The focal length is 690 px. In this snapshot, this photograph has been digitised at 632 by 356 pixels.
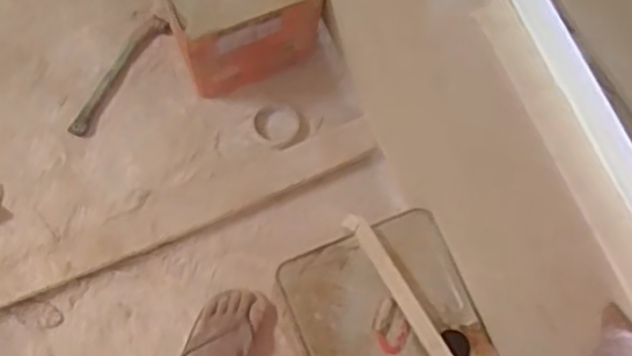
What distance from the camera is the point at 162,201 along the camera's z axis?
46.84 inches

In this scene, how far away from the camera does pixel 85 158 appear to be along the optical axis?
121.1 cm

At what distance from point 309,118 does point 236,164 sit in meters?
0.154

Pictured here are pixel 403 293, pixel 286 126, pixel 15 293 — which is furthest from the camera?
pixel 286 126

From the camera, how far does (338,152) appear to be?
48.15 inches

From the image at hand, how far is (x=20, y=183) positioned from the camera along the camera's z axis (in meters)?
1.181

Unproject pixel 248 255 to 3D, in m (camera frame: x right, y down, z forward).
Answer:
(-0.117, 0.132, 1.192)

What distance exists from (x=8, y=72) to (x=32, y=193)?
24.2cm

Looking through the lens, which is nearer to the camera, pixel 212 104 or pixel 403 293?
pixel 403 293

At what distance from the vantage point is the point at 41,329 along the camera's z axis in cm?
113.1

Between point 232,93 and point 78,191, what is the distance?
32.5 cm

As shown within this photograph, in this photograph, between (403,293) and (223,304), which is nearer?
(403,293)

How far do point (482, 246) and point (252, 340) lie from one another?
1.373ft

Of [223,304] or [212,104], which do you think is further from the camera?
[212,104]

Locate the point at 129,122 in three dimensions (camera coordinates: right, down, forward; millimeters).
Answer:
(-339, -100, 1230)

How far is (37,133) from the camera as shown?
3.960 feet

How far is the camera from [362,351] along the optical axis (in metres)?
0.924

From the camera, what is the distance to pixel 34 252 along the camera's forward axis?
114.7 centimetres

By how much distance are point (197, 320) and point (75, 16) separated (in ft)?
2.004

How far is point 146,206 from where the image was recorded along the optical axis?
1.188 meters

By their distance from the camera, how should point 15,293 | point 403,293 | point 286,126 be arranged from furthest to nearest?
point 286,126
point 15,293
point 403,293

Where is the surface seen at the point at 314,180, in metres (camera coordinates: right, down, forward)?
(-0.004, 0.004, 1.215)
